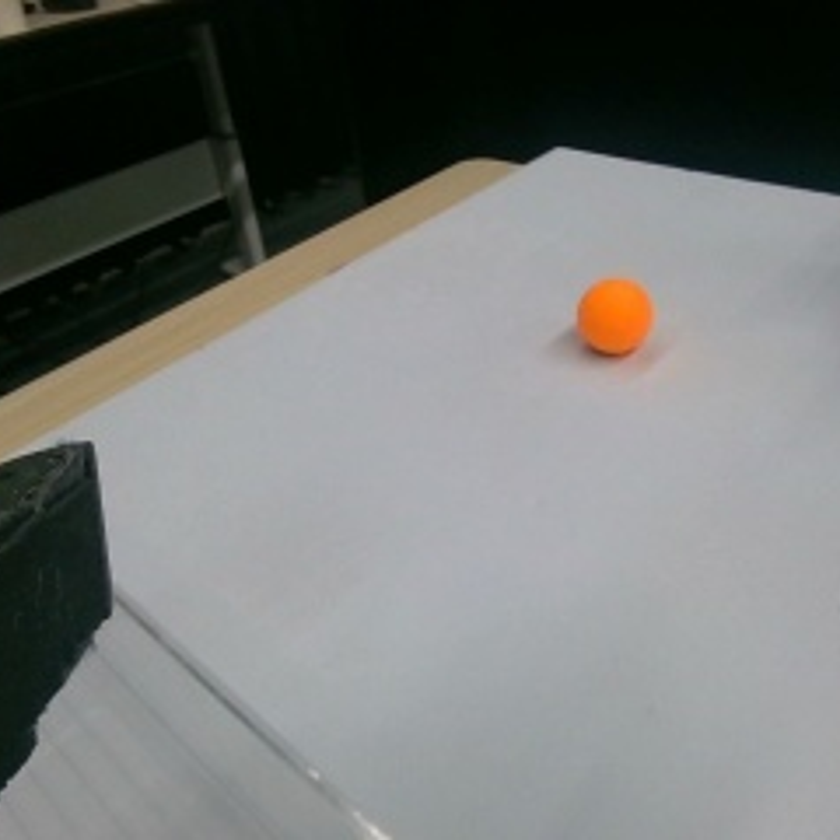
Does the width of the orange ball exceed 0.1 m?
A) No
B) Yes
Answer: A
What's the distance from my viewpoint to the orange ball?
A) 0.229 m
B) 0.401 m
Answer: B
